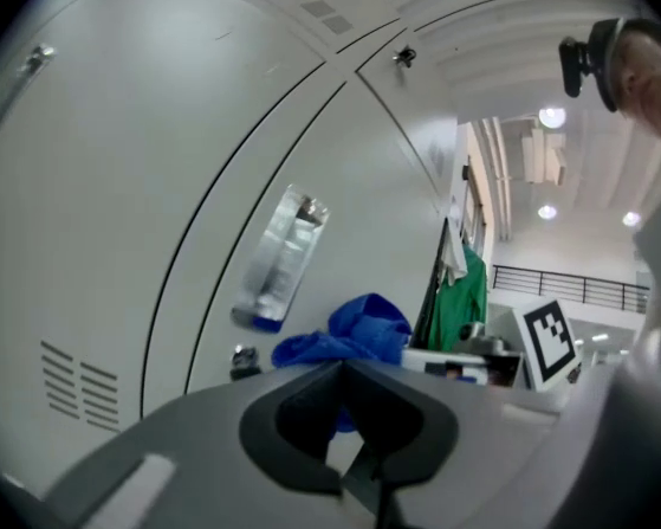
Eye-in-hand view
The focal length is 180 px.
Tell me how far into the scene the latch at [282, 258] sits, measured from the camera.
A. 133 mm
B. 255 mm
A. 133 mm
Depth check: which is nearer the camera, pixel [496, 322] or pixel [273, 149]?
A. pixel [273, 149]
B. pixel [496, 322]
A. pixel [273, 149]
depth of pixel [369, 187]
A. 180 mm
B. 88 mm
A. 180 mm
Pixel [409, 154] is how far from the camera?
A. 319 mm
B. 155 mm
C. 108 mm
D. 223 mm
D. 223 mm
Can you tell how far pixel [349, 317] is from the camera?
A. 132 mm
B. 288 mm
A. 132 mm
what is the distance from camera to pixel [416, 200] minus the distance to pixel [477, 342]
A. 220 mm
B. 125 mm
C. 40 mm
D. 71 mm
B. 125 mm
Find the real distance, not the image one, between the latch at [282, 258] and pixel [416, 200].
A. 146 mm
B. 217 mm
B. 217 mm
